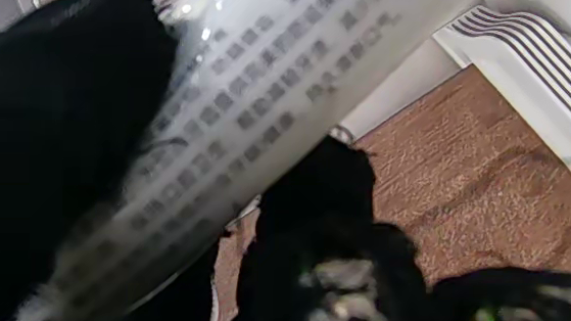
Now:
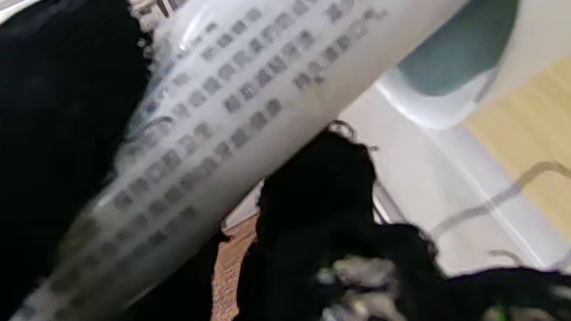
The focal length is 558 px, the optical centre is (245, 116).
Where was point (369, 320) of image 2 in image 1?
moved
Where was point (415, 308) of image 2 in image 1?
on the gripper
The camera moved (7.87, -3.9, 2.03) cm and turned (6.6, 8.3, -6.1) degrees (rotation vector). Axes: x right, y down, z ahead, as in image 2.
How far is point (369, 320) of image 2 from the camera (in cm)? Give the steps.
In image 1: it moved, so can't triangulate
Depth ≈ 6.8 cm
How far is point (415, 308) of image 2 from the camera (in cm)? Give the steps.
In image 1: it moves with the camera, so can't triangulate
Depth ≈ 7.0 cm
